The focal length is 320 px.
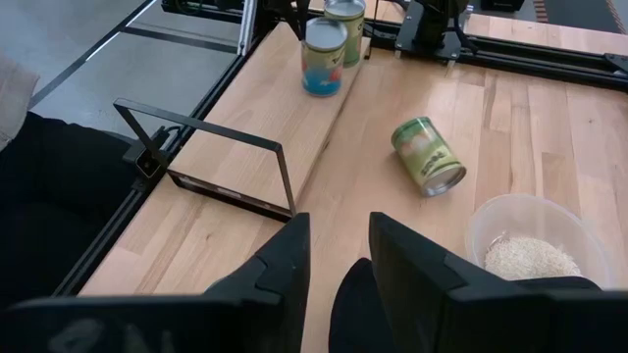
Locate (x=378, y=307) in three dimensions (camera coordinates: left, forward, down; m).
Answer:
(-0.064, 0.305, 0.127)

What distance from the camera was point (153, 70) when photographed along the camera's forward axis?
192.1cm

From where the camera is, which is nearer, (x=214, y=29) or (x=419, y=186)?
(x=419, y=186)

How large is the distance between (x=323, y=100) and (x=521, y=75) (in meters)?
0.402

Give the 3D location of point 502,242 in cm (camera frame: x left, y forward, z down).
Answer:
(-25.4, 42.1, 8.9)

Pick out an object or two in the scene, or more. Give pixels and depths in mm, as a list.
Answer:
- shelf [265,117]: 509 mm

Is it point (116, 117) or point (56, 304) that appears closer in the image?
point (56, 304)

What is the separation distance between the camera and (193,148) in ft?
1.563

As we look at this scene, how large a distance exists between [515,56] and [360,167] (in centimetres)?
41.9

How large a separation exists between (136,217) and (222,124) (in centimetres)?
18.8

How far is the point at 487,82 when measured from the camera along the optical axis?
0.603m

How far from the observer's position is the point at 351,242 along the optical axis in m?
0.435

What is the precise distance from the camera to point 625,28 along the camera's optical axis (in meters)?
0.790

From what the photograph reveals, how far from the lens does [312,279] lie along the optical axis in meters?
0.409

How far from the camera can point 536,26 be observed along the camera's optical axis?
0.689 metres

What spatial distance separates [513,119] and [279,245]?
1.980ft

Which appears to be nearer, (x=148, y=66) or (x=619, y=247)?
(x=619, y=247)

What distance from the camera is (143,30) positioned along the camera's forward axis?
216.6cm
